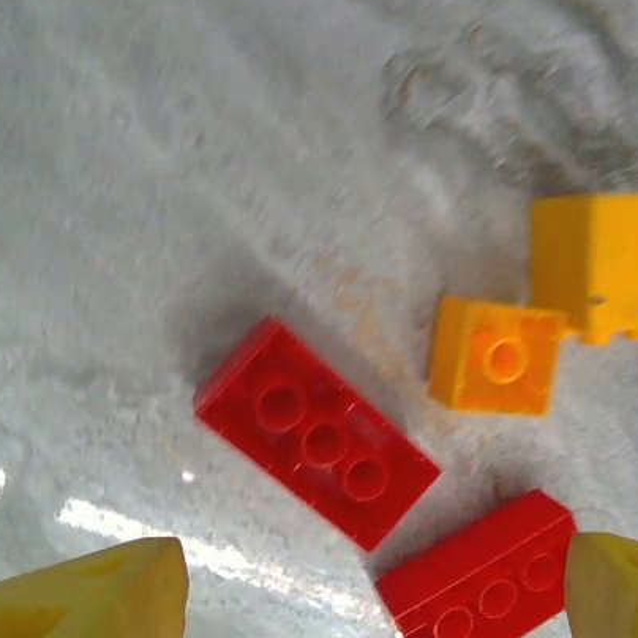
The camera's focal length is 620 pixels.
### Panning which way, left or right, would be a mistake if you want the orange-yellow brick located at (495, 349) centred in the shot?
left

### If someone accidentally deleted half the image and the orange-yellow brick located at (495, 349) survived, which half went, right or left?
left

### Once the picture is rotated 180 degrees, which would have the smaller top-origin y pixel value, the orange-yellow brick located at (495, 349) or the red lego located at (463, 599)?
the red lego

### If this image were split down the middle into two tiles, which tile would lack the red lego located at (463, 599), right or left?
left

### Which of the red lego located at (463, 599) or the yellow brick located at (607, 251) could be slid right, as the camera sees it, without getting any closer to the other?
the yellow brick

